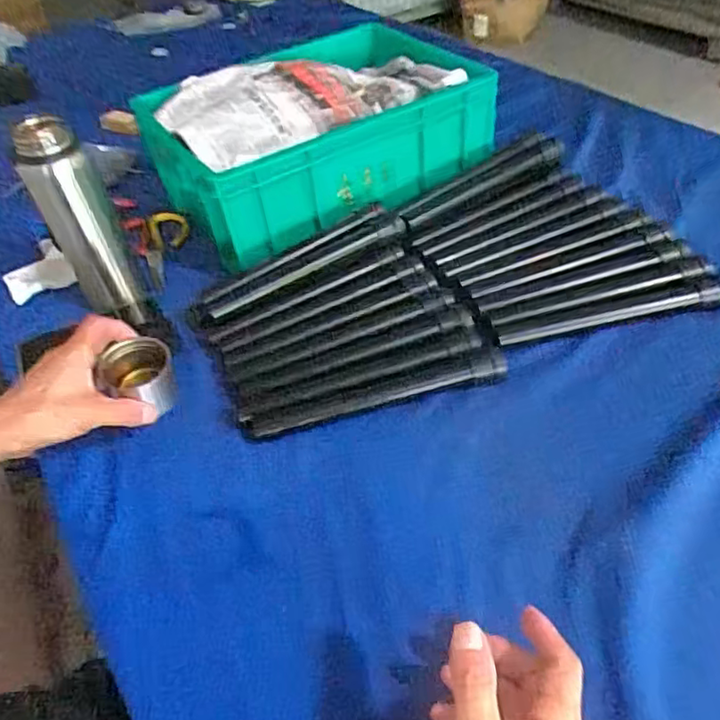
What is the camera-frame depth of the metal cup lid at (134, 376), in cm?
55.9
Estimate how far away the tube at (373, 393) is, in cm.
60.2
